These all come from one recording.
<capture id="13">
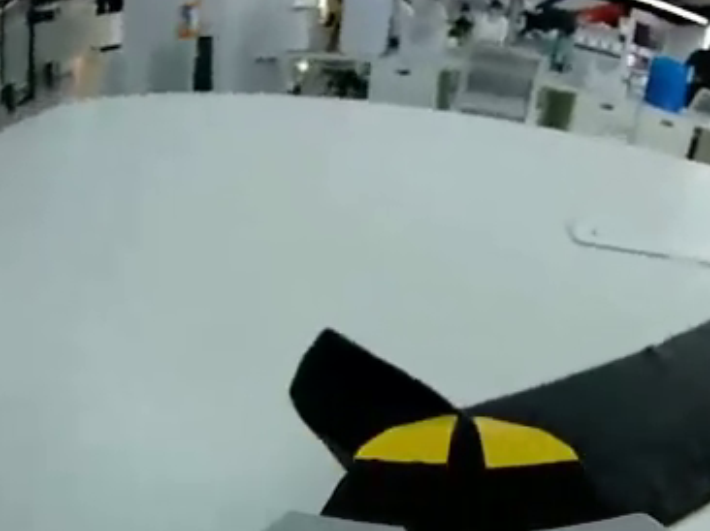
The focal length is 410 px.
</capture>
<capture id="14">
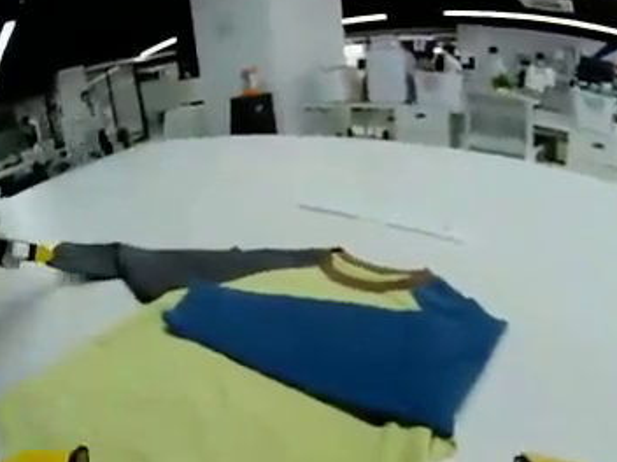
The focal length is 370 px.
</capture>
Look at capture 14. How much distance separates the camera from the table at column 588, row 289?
approx. 35 centimeters

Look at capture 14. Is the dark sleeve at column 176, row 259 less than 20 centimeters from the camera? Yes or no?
no

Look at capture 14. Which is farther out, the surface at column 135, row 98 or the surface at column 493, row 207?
the surface at column 135, row 98

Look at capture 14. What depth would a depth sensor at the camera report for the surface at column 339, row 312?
approx. 35 centimeters

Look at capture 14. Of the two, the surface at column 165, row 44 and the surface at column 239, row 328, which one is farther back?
the surface at column 165, row 44

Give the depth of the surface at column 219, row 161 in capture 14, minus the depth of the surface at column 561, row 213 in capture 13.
63 centimeters

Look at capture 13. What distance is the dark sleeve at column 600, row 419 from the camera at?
approx. 22 centimeters

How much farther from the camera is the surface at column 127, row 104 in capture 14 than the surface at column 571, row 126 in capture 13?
329 centimeters

